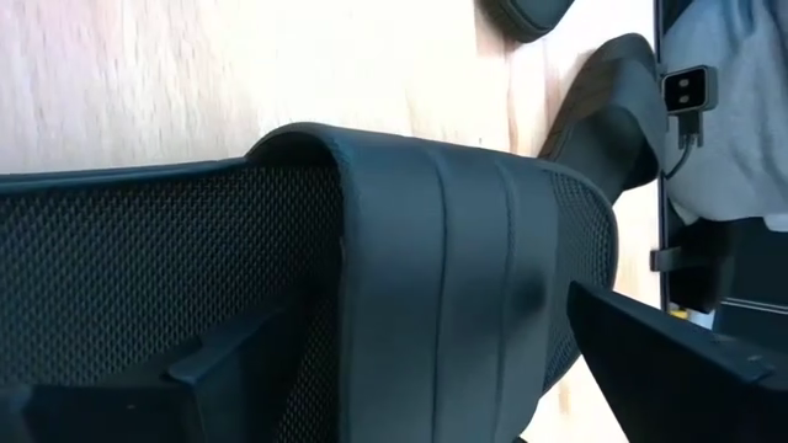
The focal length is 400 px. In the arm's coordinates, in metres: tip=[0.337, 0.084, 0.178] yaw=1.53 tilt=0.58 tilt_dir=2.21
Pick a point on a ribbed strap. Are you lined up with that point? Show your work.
Ribbed strap: pixel (456, 283)
Going straight down, the gripper lands at: (434, 295)
Gap right in the picture: about 0.000 m
Gap up in the picture: about 0.005 m
Picture right, in the arm's axes = (cos(yaw), sin(yaw)) = (cos(1.53), sin(1.53)) = (0.041, 0.999)
Picture up, in the arm's axes = (-sin(yaw), cos(yaw)) = (-0.999, 0.041)
Move = gap right * picture right + gap up * picture up = 0.000 * (0.041, 0.999) + 0.005 * (-0.999, 0.041) = (-0.005, 0.000) m
Goal = tip + move = (0.337, 0.084) + (-0.005, 0.000) = (0.332, 0.084) m
Distance to move = sqrt((-0.005)^2 + 0.000^2) = 0.005 m
Lined up (within 0.02 m)? 0.005 < 0.02, so yes
